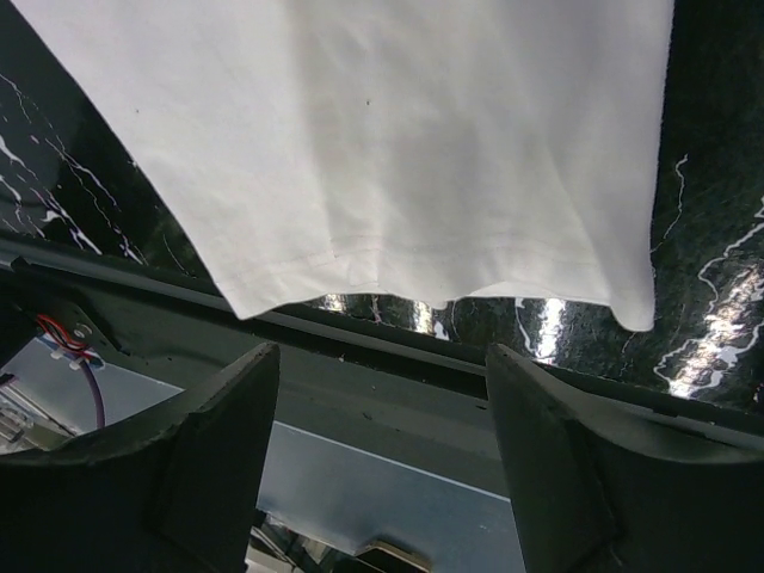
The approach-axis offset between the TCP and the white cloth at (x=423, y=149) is 5 cm.
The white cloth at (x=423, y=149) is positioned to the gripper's right.
